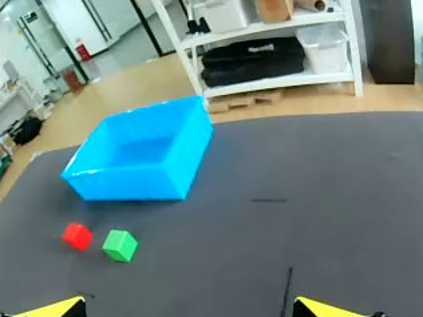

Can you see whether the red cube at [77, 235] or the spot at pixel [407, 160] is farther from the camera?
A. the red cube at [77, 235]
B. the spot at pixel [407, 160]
A
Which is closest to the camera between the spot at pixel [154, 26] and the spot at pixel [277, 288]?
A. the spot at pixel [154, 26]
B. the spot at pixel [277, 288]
B
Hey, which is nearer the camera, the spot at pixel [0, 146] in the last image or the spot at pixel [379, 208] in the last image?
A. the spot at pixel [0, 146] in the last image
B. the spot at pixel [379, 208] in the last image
B
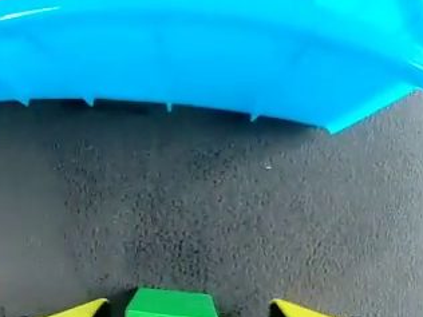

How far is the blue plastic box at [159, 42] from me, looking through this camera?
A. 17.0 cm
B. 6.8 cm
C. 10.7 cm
B
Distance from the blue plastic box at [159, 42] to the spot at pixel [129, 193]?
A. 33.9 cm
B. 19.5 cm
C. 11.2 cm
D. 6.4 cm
D
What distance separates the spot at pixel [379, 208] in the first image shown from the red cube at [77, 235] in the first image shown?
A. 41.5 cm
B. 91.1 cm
A
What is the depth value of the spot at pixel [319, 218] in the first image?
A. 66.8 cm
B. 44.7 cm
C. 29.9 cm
C
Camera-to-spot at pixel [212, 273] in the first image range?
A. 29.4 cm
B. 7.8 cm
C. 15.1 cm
A
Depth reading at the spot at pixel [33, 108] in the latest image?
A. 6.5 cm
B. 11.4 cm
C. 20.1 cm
B
